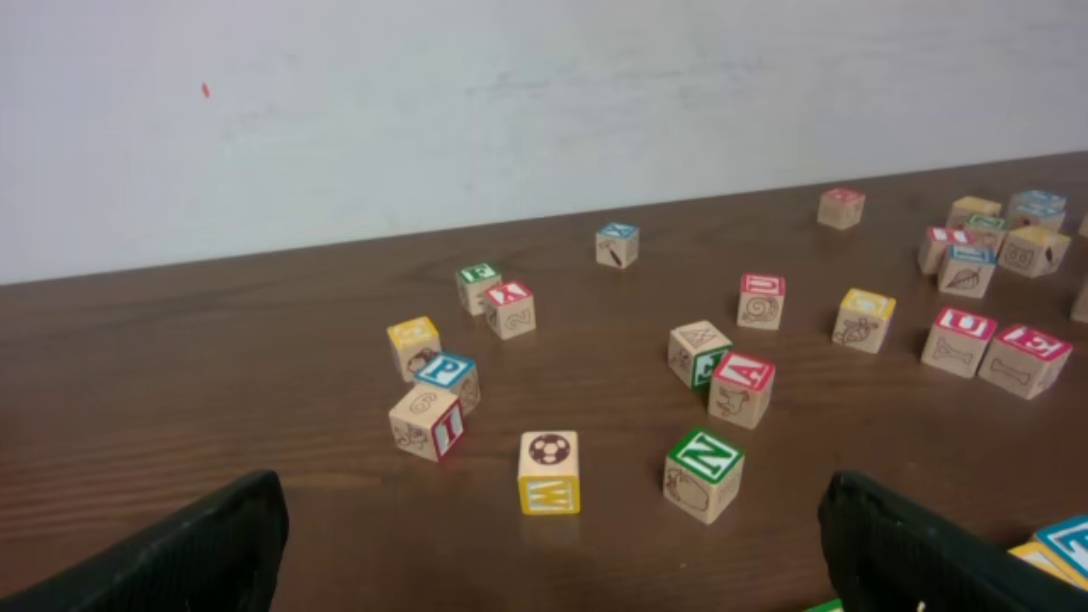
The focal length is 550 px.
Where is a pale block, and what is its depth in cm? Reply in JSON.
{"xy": [549, 478], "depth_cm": 27.1}
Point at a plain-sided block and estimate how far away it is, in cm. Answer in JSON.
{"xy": [617, 237], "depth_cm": 49.6}
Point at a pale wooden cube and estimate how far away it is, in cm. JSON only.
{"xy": [1025, 357], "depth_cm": 32.6}
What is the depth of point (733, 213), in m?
0.599
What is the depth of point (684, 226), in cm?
57.7
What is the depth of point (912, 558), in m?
0.069
